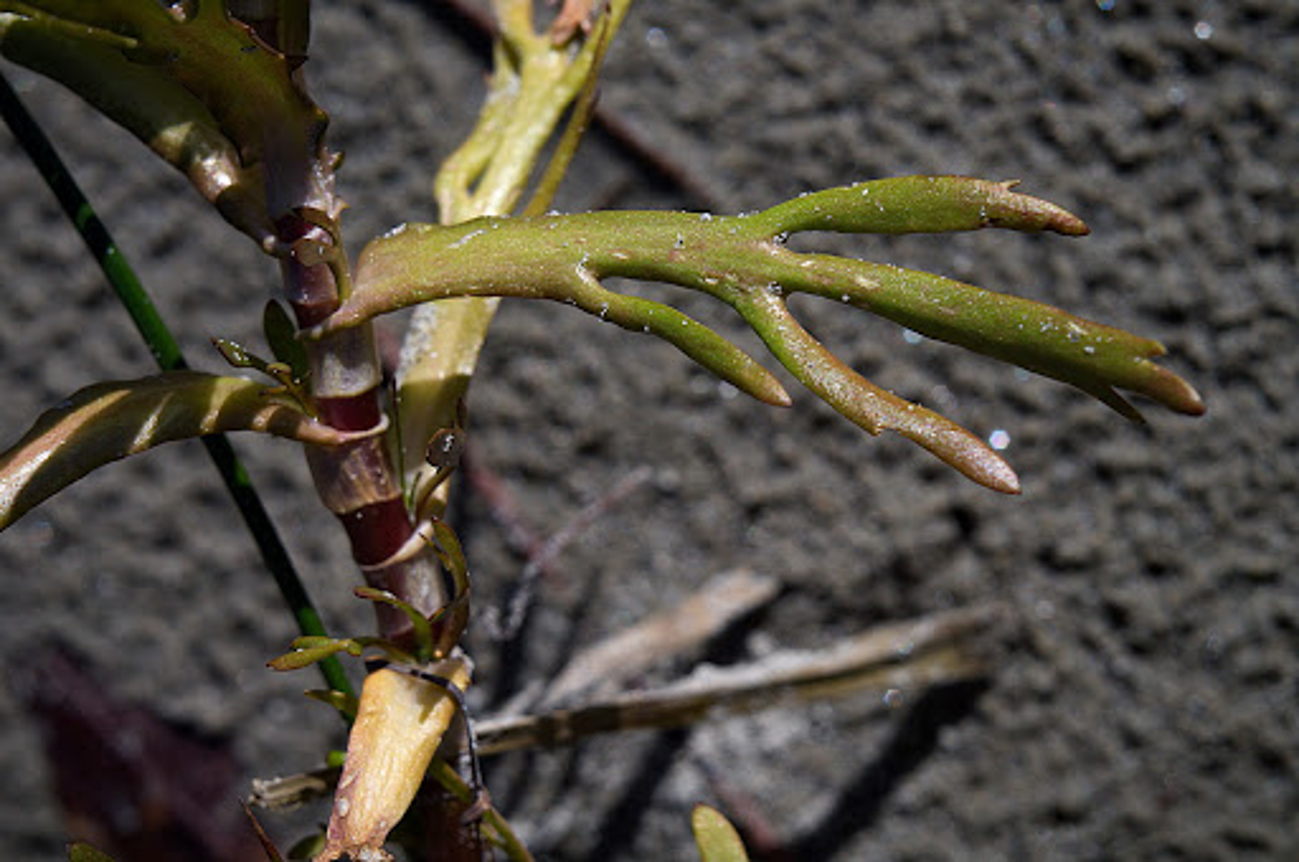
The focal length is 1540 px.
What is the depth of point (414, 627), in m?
0.091
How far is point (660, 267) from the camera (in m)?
0.082
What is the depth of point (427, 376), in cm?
9.4
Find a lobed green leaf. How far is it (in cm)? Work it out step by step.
Pixel: (770, 285)
Edge pixels: (374, 247), (1158, 346)
Size in the image = √((1158 − 374)² + (346 − 247)²) = 790 px
Physical size ≈ 4.2 cm
Distance = focal length × physical size ÷ size in the image = 1540 × 4.2 ÷ 790 = 8.2 cm
